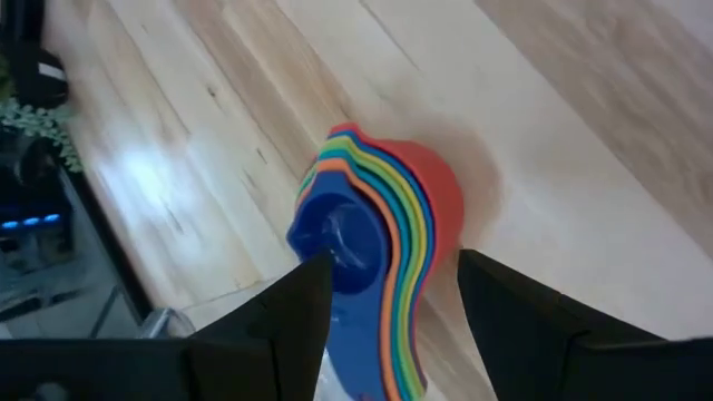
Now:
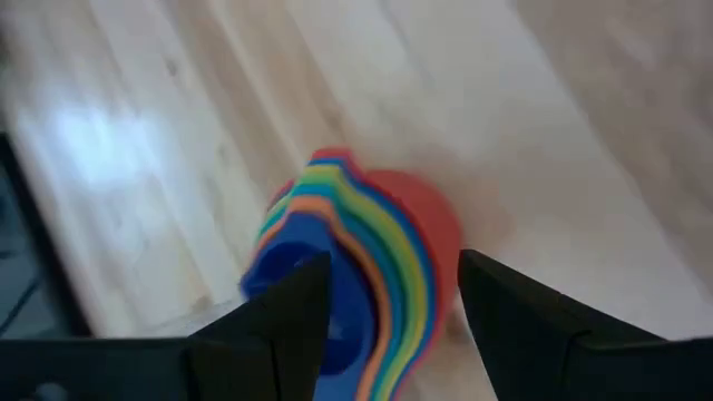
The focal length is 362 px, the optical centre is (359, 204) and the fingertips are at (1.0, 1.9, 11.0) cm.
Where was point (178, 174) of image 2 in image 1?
[225, 180]
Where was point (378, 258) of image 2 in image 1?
[385, 196]
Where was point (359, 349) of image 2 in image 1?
[377, 272]
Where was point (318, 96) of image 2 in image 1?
[329, 90]
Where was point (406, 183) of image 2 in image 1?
[406, 147]
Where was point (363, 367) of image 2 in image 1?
[382, 284]
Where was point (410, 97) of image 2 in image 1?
[403, 79]
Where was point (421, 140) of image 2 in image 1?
[417, 113]
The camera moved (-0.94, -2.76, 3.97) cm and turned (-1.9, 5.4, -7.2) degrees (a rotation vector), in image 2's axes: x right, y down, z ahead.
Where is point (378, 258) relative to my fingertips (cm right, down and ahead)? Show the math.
Match in image 1: (385, 196)
Lens distortion: small
Corrected for the turn = (385, 196) rotated by (1.9, -5.4, 7.2) degrees = (352, 185)
Shift in y = 185 - 258 = -73 px
Pixels from centre = 185 - 204 = -19 px
Depth = (focal length · move down - pixels from centre · move ahead) / shift = (362 · (-2.76) - (-19) · 3.97) / (-73) = (-999.12 - (-75.43)) / (-73) = -923.69 / (-73) = 12.7 cm
Right of the camera = (x - centre x) · depth / focal length = (378 - 359) · 12.7 / 362 = 0.7 cm
Down from the camera = (y - centre y) · depth / focal length = (258 - 204) · 12.7 / 362 = 1.9 cm
From the fingertips = (right, down, depth) - fingertips = (0.7, 1.9, 12.7) - (1.0, 1.9, 11.0) = (-0.3, 0.0, 1.7) cm
Would closing now pinch that exact spot? no
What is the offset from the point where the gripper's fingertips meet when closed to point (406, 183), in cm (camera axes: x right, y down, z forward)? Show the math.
Match in image 1: (406, 147)
Lens distortion: small
Corrected for the turn = (406, 147) rotated by (1.9, -5.4, 7.2) degrees = (379, 139)
Shift in y = 139 - 183 = -44 px
Pixels from centre = 139 - 204 = -65 px
Depth = (focal length · move down - pixels from centre · move ahead) / shift = (362 · (-2.76) - (-65) · 3.97) / (-44) = (-999.12 - (-258.05)) / (-44) = -741.07 / (-44) = 16.8 cm
Right of the camera = (x - centre x) · depth / focal length = (406 - 359) · 16.8 / 362 = 2.2 cm
Down from the camera = (y - centre y) · depth / focal length = (183 - 204) · 16.8 / 362 = -1.0 cm
From the fingertips = (right, down, depth) - fingertips = (2.2, -1.0, 16.8) - (1.0, 1.9, 11.0) = (1.2, -2.9, 5.8) cm
Would closing now pinch that exact spot? no
